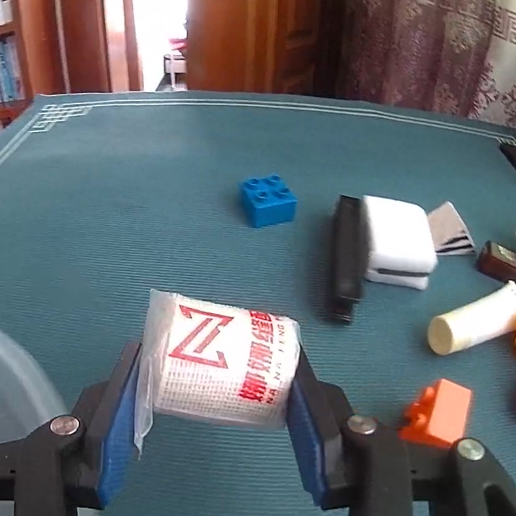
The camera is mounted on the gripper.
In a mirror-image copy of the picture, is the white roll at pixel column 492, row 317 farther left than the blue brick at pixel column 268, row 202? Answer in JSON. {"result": "yes"}
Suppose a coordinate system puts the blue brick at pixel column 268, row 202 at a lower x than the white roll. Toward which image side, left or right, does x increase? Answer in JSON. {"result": "right"}
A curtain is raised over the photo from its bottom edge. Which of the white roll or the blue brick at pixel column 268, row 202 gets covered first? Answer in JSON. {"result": "the white roll"}
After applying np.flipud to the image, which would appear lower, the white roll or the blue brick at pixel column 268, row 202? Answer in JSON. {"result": "the blue brick"}
